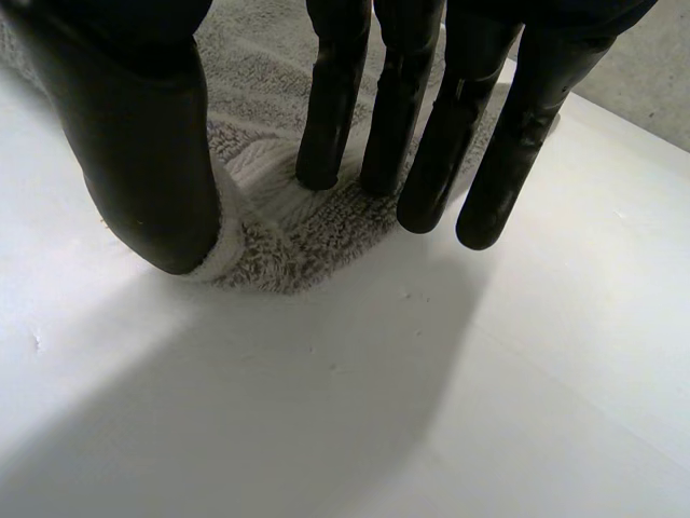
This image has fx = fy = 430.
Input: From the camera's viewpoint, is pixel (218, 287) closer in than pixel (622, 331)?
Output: yes
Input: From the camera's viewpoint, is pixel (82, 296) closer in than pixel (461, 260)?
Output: yes
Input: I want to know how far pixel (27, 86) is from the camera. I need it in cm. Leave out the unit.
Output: 16
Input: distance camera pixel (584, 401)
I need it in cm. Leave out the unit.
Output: 14
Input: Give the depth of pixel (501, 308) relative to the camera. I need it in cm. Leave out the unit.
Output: 17
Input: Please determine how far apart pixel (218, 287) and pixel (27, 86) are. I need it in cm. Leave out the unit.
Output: 12
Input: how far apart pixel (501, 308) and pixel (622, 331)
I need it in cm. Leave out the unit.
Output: 6
